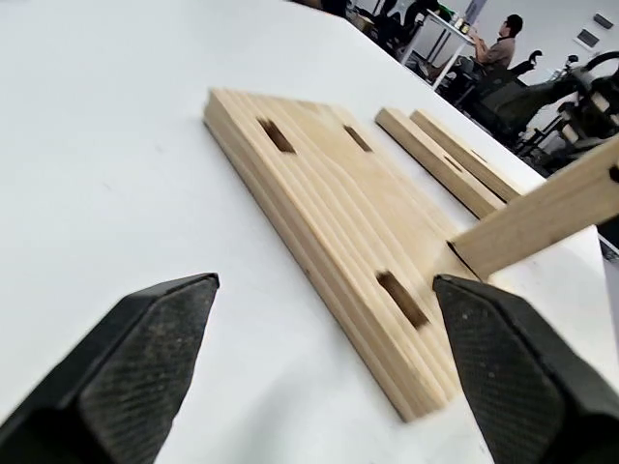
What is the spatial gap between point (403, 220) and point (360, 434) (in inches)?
5.48

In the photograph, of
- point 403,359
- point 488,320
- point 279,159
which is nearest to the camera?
point 488,320

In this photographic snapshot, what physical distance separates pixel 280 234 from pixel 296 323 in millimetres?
56

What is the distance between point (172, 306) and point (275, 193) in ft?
0.378

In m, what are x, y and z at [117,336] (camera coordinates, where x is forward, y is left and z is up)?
(0.056, 0.038, -0.016)

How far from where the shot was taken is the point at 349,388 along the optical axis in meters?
0.142

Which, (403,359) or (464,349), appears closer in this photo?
(464,349)

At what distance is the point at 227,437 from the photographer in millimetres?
109

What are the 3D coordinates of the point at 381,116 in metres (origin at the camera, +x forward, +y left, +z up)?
(0.377, -0.082, 0.177)

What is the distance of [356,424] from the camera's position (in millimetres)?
134

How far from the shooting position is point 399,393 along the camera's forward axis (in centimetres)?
13.9

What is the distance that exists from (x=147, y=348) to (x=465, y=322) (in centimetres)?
7.6

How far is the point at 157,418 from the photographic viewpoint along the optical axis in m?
0.065

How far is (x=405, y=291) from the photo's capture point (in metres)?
0.162

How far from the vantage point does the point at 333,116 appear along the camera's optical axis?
266 millimetres

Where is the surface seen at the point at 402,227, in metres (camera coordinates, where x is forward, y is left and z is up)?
(0.206, -0.060, 0.018)

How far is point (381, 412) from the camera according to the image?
5.61 inches

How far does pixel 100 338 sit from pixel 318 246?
0.376 ft

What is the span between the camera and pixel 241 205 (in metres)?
0.185

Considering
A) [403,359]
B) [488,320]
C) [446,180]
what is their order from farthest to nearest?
1. [446,180]
2. [403,359]
3. [488,320]

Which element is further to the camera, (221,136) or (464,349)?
(221,136)

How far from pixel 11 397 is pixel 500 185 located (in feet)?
1.562
